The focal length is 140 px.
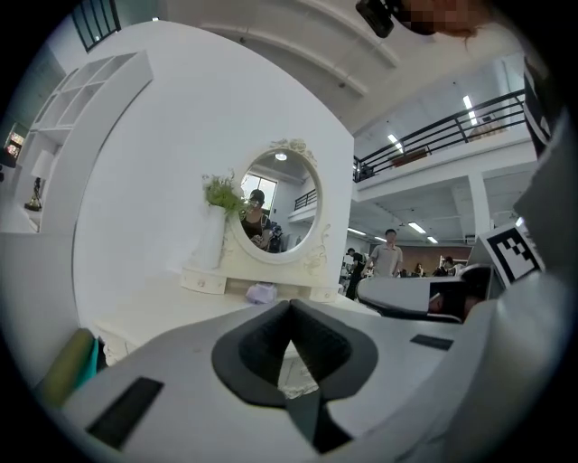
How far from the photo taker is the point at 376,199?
105.91 inches

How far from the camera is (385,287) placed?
11.2cm

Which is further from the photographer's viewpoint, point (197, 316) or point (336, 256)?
point (336, 256)

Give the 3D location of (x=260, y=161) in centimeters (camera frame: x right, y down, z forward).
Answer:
(-14.1, -35.1, 66.6)

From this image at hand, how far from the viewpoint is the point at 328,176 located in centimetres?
80.1

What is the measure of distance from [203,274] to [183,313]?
0.530 feet

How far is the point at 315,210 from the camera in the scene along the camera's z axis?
777mm

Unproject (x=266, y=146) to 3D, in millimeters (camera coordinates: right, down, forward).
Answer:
(-108, -429, 652)

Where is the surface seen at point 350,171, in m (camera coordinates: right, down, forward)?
(0.481, -0.430, 0.932)

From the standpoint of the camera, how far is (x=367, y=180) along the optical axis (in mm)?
2790

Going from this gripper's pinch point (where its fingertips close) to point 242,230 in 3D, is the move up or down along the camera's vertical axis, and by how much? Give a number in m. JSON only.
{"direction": "up", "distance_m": 0.044}

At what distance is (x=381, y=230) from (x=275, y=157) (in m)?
5.71

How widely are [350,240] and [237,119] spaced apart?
4932 millimetres

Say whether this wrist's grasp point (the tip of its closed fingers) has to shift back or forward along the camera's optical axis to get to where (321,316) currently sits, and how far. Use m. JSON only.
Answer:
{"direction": "back", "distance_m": 0.042}

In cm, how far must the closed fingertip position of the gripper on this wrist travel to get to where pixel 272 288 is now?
43.2

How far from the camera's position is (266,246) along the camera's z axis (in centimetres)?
66.2

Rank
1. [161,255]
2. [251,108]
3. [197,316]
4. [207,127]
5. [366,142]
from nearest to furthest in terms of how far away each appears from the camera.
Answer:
[197,316]
[161,255]
[207,127]
[251,108]
[366,142]

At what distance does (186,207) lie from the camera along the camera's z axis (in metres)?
0.52

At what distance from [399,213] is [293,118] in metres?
4.47

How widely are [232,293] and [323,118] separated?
1.24 metres

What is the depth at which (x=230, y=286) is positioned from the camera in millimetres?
537

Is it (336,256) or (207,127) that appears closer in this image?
(207,127)

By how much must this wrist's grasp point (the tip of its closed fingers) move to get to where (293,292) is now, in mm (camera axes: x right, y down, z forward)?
(26, 274, 541)

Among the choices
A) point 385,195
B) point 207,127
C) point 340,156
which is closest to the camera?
point 207,127

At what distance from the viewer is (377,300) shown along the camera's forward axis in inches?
4.35

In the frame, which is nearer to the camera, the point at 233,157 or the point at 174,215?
the point at 174,215

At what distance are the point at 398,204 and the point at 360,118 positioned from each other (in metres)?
2.85
